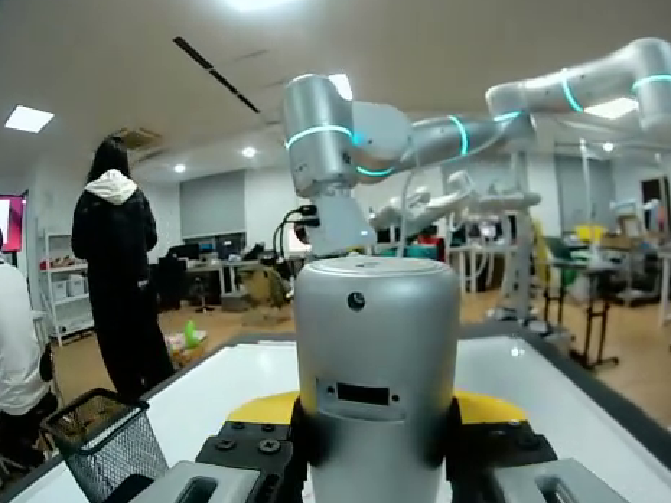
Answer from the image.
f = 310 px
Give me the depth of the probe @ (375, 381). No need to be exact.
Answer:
7 centimeters.
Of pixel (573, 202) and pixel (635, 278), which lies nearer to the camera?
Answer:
Pixel (635, 278).
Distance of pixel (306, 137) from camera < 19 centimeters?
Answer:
No.
